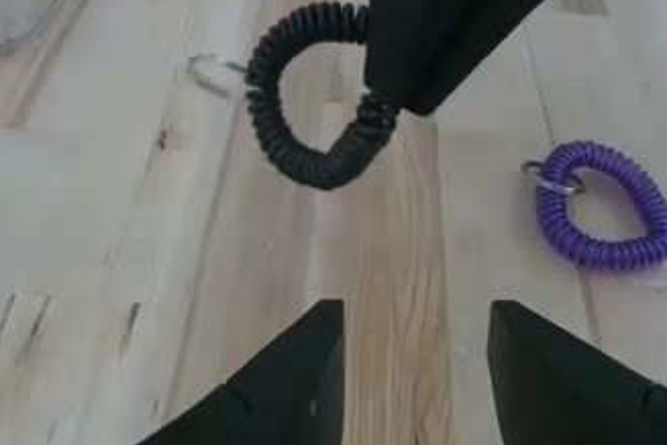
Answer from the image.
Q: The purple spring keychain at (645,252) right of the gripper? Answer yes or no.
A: Yes.
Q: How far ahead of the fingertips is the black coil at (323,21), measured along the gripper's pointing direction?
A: 7 cm.
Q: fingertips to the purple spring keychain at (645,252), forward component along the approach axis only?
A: 10 cm.
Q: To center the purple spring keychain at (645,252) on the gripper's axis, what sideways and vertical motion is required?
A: Right 8 cm, down 3 cm.
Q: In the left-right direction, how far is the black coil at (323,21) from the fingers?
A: Left 2 cm.
